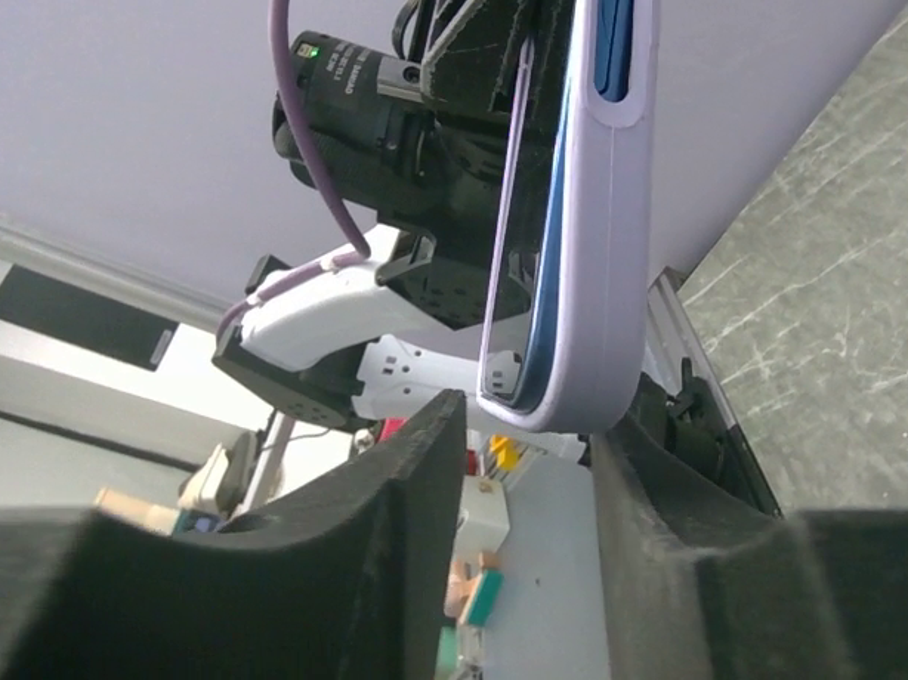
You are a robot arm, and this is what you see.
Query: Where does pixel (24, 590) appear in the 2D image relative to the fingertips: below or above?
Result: below
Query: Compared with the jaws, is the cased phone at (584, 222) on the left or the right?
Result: right
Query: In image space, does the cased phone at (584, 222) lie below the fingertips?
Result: no
